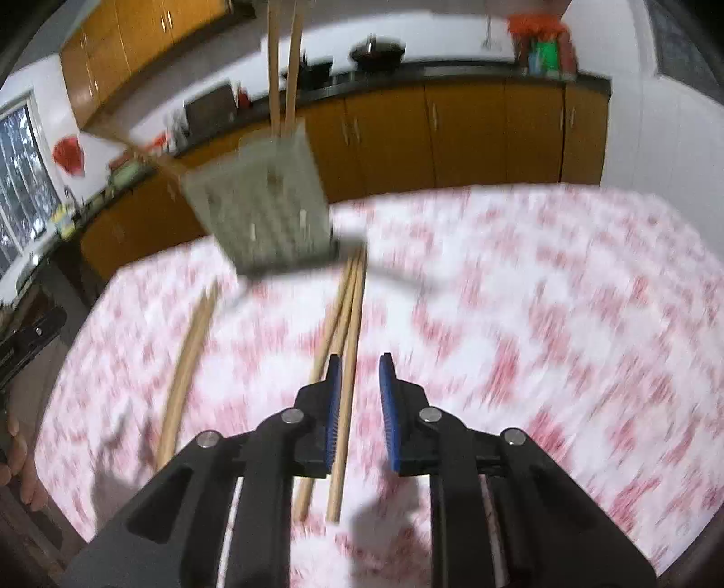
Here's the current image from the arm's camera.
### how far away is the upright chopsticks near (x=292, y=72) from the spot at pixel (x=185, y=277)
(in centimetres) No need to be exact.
My estimate is 34 centimetres.

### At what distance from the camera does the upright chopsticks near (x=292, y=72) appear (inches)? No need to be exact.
That's 6 inches.

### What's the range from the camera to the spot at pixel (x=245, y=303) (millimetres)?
Around 293 millimetres.

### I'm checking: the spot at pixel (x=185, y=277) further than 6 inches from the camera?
yes

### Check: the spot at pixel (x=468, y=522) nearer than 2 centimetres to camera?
no

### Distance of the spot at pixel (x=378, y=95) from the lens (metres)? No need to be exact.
About 1.05 metres.

